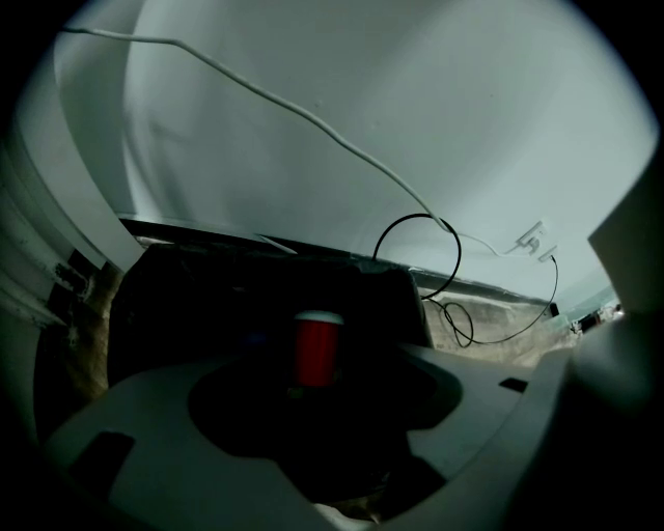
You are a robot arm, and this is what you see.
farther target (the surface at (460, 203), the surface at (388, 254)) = surface at (388, 254)
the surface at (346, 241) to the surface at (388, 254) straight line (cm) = 11.9
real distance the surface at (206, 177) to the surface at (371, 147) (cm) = 28.7
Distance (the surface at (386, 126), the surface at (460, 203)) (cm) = 19.8
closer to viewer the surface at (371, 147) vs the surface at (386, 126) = surface at (386, 126)
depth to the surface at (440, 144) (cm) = 16.3
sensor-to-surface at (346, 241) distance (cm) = 35.1
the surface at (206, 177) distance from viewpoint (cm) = 22.0
